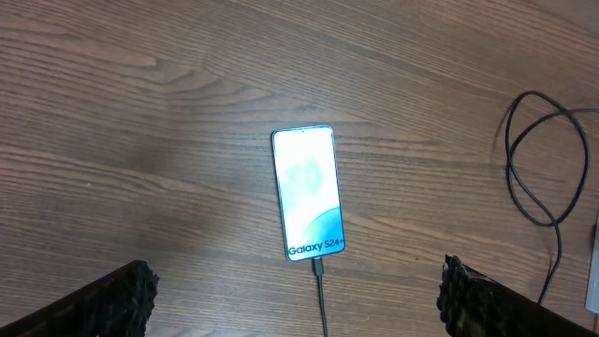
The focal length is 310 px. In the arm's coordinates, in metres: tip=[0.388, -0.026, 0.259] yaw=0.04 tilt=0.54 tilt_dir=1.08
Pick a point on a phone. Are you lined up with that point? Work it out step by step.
Phone: at (302, 144)
Spot straight below the gripper: (230, 198)
Error right in the picture: about 0.082 m
Error up in the picture: about 0.065 m
Picture right, in the arm's axes = (cos(yaw), sin(yaw)) = (cos(0.04), sin(0.04)) = (0.999, 0.040)
Picture up, in the arm's axes = (-sin(yaw), cos(yaw)) = (-0.040, 0.999)
Move = error right * picture right + error up * picture up = 0.082 * (0.999, 0.040) + 0.065 * (-0.040, 0.999) = (0.079, 0.068) m
Goal = tip + move = (0.388, -0.026) + (0.079, 0.068) = (0.467, 0.042) m
Length of the move = sqrt(0.079^2 + 0.068^2) = 0.104 m
Lined up (within 0.02 m)? 0.104 >= 0.02, so no
